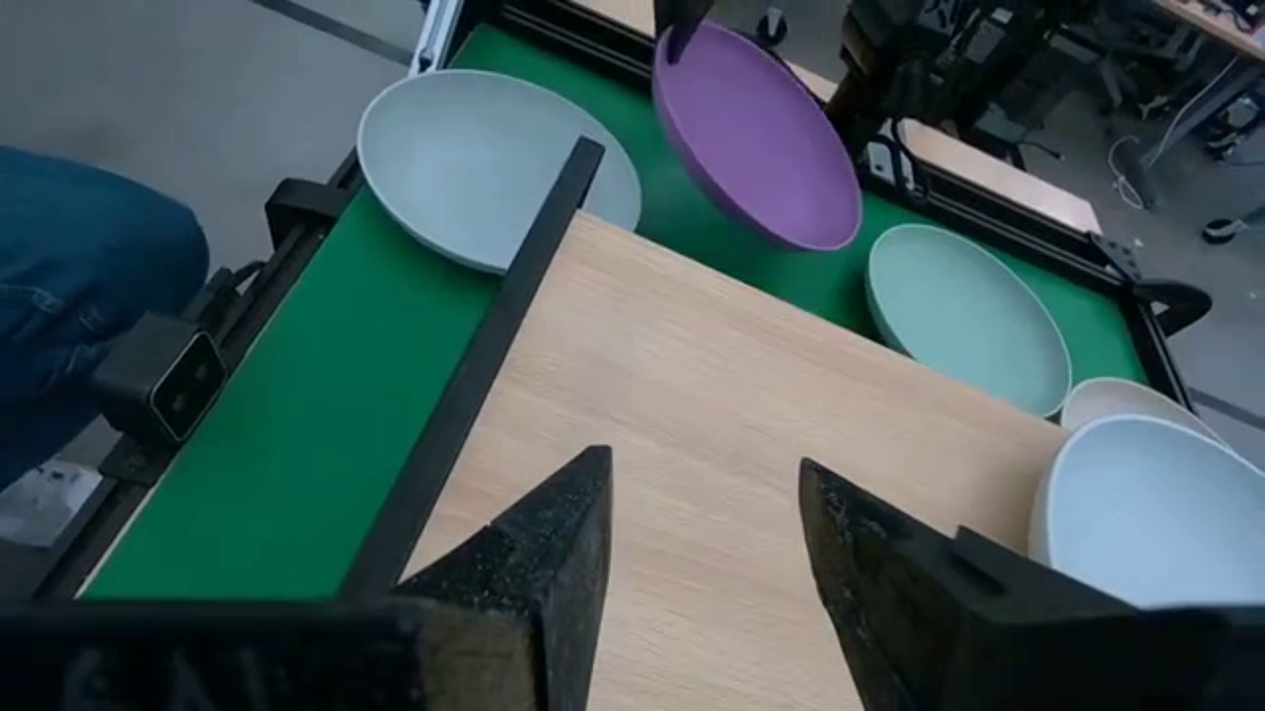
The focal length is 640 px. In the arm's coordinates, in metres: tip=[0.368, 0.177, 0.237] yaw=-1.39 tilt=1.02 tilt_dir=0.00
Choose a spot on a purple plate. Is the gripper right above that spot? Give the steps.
Purple plate: at (758, 145)
Where the gripper would land: (510, 694)
Offset right in the image: about 0.135 m
Offset up in the image: about 0.371 m
Image right, in the arm's axes = (cos(yaw), sin(yaw)) = (cos(-1.39), sin(-1.39)) = (0.180, -0.984)
Image up, in the arm's axes = (-sin(yaw), cos(yaw)) = (0.984, 0.180)
Move = offset right * image right + offset up * image up = 0.135 * (0.180, -0.984) + 0.371 * (0.984, 0.180) = (0.389, -0.066) m
Target = tip + move = (0.368, 0.177) + (0.389, -0.066) = (0.757, 0.111) m
Distance to move = sqrt(0.389^2 + (-0.066)^2) = 0.395 m
Lined up (within 0.02 m)? 0.395 >= 0.02, so no
